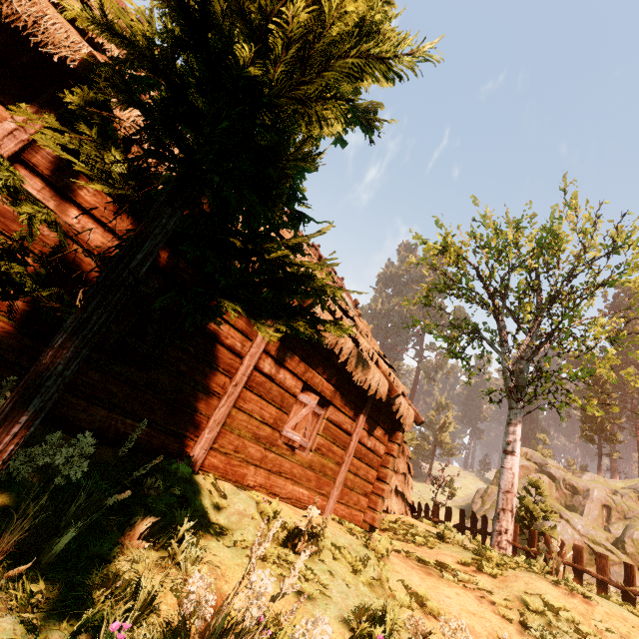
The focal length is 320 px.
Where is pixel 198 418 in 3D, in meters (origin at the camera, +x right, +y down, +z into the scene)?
(-1.90, 1.56, 5.00)

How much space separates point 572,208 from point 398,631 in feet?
41.3

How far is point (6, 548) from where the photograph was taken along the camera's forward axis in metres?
2.05

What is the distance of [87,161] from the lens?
2359mm

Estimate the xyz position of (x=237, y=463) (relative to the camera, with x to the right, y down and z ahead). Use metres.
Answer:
(-1.43, 2.51, 5.56)

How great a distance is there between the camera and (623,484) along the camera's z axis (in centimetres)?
3634

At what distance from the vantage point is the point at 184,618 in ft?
7.39

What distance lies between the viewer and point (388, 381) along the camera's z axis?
8594 millimetres

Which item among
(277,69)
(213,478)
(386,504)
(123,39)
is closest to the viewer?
(277,69)

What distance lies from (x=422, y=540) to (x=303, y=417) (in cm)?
487

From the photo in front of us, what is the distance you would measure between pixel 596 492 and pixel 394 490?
3665 cm

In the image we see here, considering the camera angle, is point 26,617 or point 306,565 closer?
point 26,617

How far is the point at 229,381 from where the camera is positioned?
5.39m

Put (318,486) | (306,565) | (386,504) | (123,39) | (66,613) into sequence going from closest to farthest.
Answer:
(123,39) → (66,613) → (306,565) → (318,486) → (386,504)

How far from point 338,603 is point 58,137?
529cm

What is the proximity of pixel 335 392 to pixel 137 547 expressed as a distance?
5.04 meters

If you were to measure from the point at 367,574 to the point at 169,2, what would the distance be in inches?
245

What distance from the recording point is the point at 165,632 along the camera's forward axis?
230 centimetres

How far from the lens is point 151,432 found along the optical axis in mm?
4480

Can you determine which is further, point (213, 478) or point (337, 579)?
point (213, 478)

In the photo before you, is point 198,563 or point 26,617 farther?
point 198,563

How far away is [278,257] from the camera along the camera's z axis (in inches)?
96.0

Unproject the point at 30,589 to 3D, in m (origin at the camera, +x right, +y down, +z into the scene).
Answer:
(-1.87, 1.74, 2.06)
